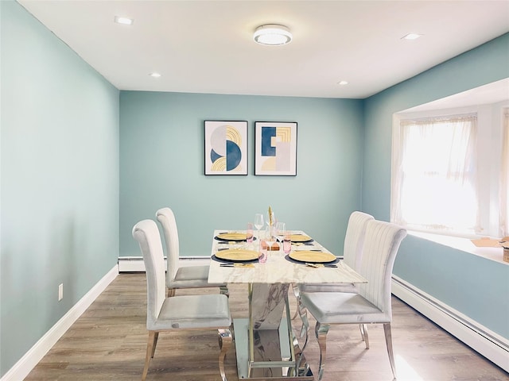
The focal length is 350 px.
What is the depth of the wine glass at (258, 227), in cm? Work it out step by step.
Opposite edges: (260, 213), (257, 239)
Physical size ≈ 19.8 cm
Apparent size = sqrt((260 - 257)^2 + (239 - 213)^2) = 26 px
Depth = focal length * physical size / apparent size = 350 * 19.8 / 26 = 266.5 cm
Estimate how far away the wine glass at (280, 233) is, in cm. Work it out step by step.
Opposite edges: (279, 222), (279, 242)
Physical size ≈ 15.1 cm
Apparent size = 242 - 222 = 20 px
Depth = focal length * physical size / apparent size = 350 * 15.1 / 20 = 264.2 cm
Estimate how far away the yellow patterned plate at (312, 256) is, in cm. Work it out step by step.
Opposite edges: (288, 255), (336, 257)
Physical size ≈ 32.5 cm
Apparent size = sqrt((336 - 288)^2 + (257 - 255)^2) = 48 px
Depth = focal length * physical size / apparent size = 350 * 32.5 / 48 = 237.0 cm
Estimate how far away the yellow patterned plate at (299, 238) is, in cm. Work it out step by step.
Opposite edges: (289, 238), (312, 238)
Physical size ≈ 19.6 cm
Apparent size = 312 - 289 = 23 px
Depth = focal length * physical size / apparent size = 350 * 19.6 / 23 = 298.3 cm
